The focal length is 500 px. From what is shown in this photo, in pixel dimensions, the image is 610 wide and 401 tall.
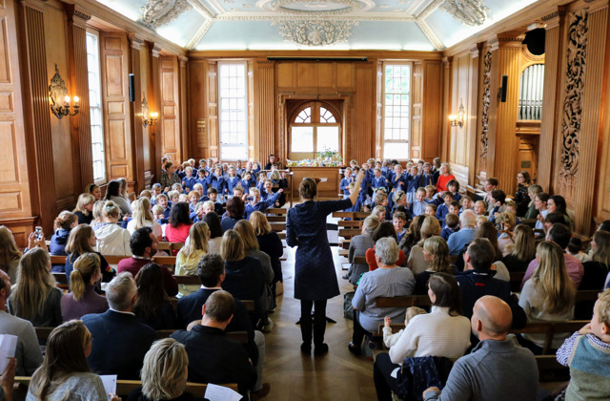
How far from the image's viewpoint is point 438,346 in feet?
10.9

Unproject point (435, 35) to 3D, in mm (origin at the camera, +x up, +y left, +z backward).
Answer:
(5242, -4148, -16062)

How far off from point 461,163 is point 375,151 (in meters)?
3.33

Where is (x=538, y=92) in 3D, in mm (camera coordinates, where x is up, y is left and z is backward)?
(2605, -5635, -12133)

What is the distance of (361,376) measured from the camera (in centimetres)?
489

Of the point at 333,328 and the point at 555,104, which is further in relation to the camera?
the point at 555,104

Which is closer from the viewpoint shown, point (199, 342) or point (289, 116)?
point (199, 342)

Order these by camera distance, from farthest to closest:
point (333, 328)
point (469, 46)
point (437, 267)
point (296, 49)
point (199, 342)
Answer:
point (296, 49), point (469, 46), point (333, 328), point (437, 267), point (199, 342)

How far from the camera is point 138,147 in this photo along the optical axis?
12328mm

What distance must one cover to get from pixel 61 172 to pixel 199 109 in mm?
8628

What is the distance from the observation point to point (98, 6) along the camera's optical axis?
392 inches

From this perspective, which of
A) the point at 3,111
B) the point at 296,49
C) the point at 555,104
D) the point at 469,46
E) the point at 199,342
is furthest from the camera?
the point at 296,49

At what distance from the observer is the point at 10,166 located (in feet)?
26.1

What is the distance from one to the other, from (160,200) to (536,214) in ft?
20.7

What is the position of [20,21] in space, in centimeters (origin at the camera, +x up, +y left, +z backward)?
(272, 434, -768)

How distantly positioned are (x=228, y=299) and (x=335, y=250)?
23.0 feet

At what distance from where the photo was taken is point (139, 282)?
3.82 m

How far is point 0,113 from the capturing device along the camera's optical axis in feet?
25.5

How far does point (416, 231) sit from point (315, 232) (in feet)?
5.03

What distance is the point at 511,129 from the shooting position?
12.1m

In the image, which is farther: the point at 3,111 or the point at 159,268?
the point at 3,111

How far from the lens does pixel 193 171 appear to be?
1388cm

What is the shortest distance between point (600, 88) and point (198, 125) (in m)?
12.6
